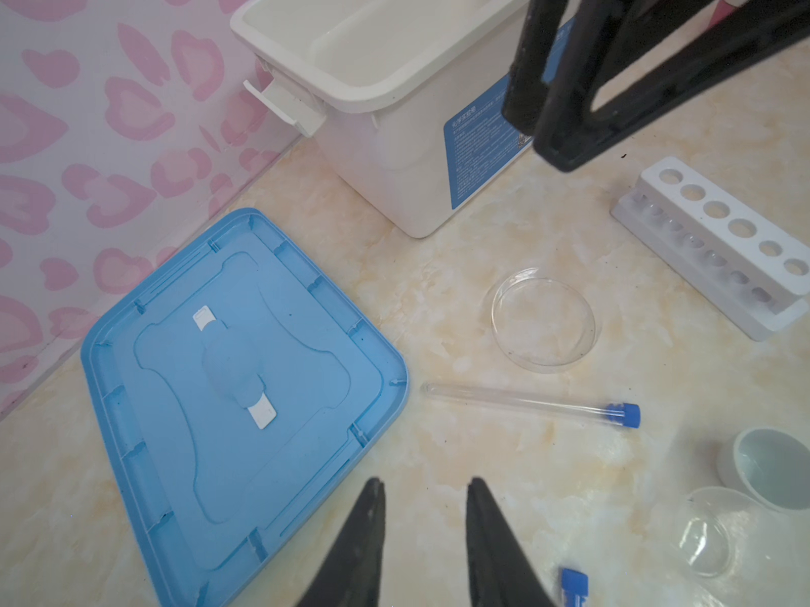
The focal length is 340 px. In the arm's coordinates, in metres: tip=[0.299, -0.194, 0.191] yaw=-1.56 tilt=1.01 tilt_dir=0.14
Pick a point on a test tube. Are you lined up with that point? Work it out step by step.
Test tube: pixel (527, 402)
Where the gripper would land if lowered straight down: (468, 509)
Error right in the image ≈ 0.054 m
Error up in the image ≈ 0.070 m
Image right, in the arm's axes = (cos(yaw), sin(yaw)) = (cos(-1.56), sin(-1.56)) = (0.011, -1.000)
Image up, in the arm's axes = (-sin(yaw), cos(yaw)) = (1.000, 0.011)
Move = error right · image right + error up · image up = 0.054 · (0.011, -1.000) + 0.070 · (1.000, 0.011) = (0.071, -0.053) m
Target = tip + move = (0.299, -0.194) + (0.071, -0.053) = (0.370, -0.247) m
Distance to move = √(0.071² + (-0.053)²) = 0.089 m
Lined up (within 0.02 m)? 0.089 ≥ 0.02, so no
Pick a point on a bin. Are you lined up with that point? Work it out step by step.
Bin: pixel (396, 157)
Where the gripper would land if lowered straight down: (468, 509)
Error right in the image ≈ -0.031 m
Error up in the image ≈ 0.224 m
Image right, in the arm's axes = (cos(yaw), sin(yaw)) = (cos(-1.56), sin(-1.56)) = (0.011, -1.000)
Image up, in the arm's axes = (-sin(yaw), cos(yaw)) = (1.000, 0.011)
Move = error right · image right + error up · image up = -0.031 · (0.011, -1.000) + 0.224 · (1.000, 0.011) = (0.224, 0.033) m
Target = tip + move = (0.299, -0.194) + (0.224, 0.033) = (0.523, -0.161) m
Distance to move = √(0.224² + 0.033²) = 0.226 m
Lined up (within 0.02 m)? 0.226 ≥ 0.02, so no
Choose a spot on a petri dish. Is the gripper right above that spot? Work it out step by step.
Petri dish: pixel (542, 320)
Where the gripper would land if lowered straight down: (468, 509)
Error right in the image ≈ 0.077 m
Error up in the image ≈ 0.138 m
Image right, in the arm's axes = (cos(yaw), sin(yaw)) = (cos(-1.56), sin(-1.56)) = (0.011, -1.000)
Image up, in the arm's axes = (-sin(yaw), cos(yaw)) = (1.000, 0.011)
Move = error right · image right + error up · image up = 0.077 · (0.011, -1.000) + 0.138 · (1.000, 0.011) = (0.139, -0.075) m
Target = tip + move = (0.299, -0.194) + (0.139, -0.075) = (0.438, -0.269) m
Distance to move = √(0.139² + (-0.075)²) = 0.158 m
Lined up (within 0.02 m)? 0.158 ≥ 0.02, so no
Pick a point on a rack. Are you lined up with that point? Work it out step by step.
Rack: pixel (727, 231)
Where the gripper would land if lowered straight down: (468, 509)
Error right in the image ≈ 0.212 m
Error up in the image ≈ 0.168 m
Image right, in the arm's axes = (cos(yaw), sin(yaw)) = (cos(-1.56), sin(-1.56)) = (0.011, -1.000)
Image up, in the arm's axes = (-sin(yaw), cos(yaw)) = (1.000, 0.011)
Move = error right · image right + error up · image up = 0.212 · (0.011, -1.000) + 0.168 · (1.000, 0.011) = (0.170, -0.210) m
Target = tip + move = (0.299, -0.194) + (0.170, -0.210) = (0.469, -0.404) m
Distance to move = √(0.170² + (-0.210)²) = 0.270 m
Lined up (within 0.02 m)? 0.270 ≥ 0.02, so no
